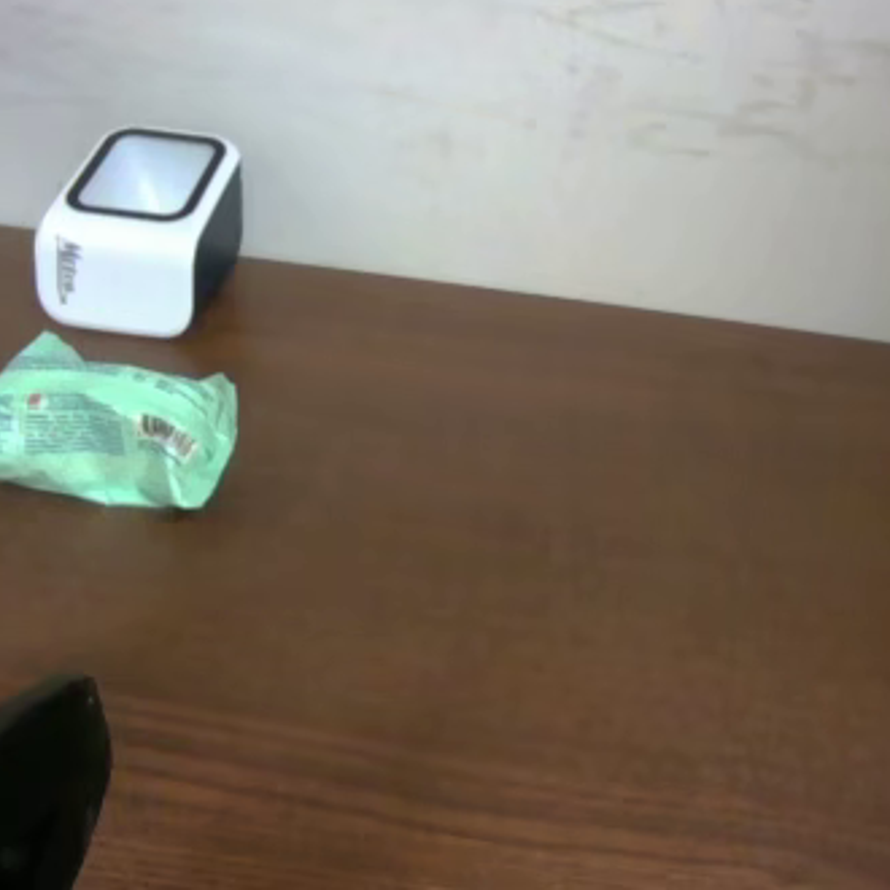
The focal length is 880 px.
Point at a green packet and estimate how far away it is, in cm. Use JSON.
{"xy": [101, 432], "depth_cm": 35.3}
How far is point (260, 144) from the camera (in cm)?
59.1
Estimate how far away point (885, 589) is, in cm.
38.8
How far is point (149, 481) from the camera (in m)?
0.356
